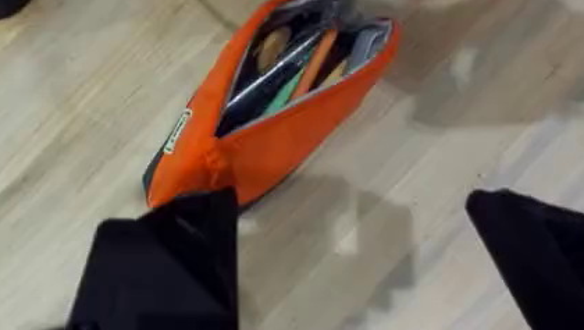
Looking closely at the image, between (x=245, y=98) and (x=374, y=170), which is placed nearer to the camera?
(x=245, y=98)

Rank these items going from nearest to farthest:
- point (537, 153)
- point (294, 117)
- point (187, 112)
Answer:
point (294, 117)
point (187, 112)
point (537, 153)

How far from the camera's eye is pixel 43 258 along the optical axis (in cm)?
39.7

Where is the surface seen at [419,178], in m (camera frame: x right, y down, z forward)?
(0.104, 0.012, 0.435)

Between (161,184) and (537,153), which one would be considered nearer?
(161,184)

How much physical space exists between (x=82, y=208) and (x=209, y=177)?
141mm

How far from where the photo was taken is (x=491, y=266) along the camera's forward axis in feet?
1.422

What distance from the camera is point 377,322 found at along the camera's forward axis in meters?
0.419

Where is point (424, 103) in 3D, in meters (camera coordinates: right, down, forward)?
(0.111, -0.052, 0.443)

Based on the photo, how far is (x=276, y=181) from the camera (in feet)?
1.241

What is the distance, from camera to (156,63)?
16.68 inches

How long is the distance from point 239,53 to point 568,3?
0.306m

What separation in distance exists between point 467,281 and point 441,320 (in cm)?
3.8

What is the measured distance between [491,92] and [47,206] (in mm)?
385

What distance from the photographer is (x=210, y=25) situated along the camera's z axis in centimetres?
43.2

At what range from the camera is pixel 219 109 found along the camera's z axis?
329 mm

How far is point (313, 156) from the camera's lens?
428mm

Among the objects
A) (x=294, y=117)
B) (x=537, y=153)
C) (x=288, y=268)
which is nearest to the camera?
(x=294, y=117)

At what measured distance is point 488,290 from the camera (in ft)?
1.414

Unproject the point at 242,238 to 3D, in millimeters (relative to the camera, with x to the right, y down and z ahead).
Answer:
(-41, 61, 414)

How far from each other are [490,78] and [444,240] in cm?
14.3

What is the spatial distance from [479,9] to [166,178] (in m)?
0.306

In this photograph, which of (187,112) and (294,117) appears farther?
(187,112)
